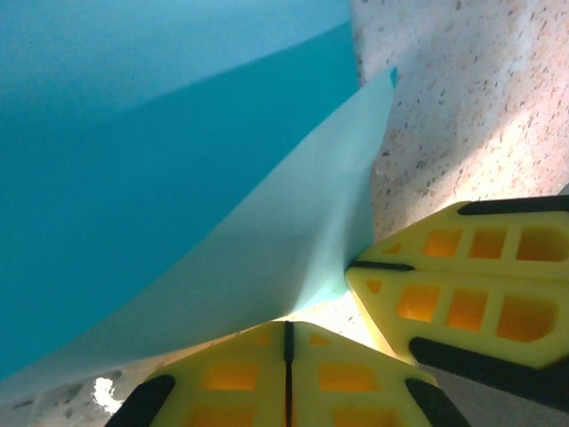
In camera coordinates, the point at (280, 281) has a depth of 9.2 cm.
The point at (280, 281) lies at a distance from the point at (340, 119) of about 4.4 cm.
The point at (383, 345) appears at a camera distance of 8.9 cm.
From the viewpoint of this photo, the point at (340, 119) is 7.9 cm away.
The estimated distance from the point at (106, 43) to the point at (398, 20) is 6.2 cm.
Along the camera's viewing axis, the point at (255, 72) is 6.1 cm out.
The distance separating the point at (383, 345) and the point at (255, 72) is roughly 7.2 cm.
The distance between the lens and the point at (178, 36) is 5.1 cm.
